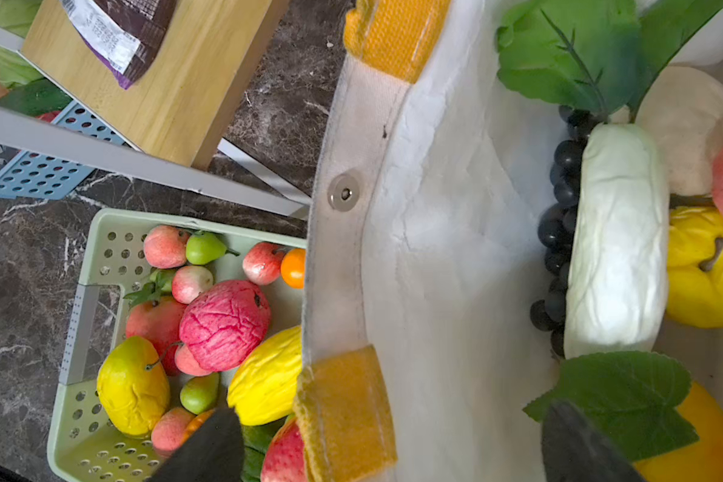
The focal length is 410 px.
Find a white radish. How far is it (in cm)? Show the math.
Pixel: (614, 236)
Endpoints: (613, 349), (628, 124)
Size in pixels = sqrt((628 - 613)**2 + (349 - 124)**2) = 225 px
True size ~ 10.1 cm
Depth = focal length * true size / size in pixels = 410 * 10.1 / 225 = 18.4 cm
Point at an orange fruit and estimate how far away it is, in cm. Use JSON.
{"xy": [694, 458], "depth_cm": 19.6}
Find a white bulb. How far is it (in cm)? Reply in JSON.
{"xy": [685, 137], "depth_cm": 22.1}
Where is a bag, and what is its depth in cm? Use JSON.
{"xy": [441, 211], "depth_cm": 20.8}
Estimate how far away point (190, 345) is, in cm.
32.5
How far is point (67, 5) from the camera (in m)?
0.25
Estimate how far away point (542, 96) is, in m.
0.21
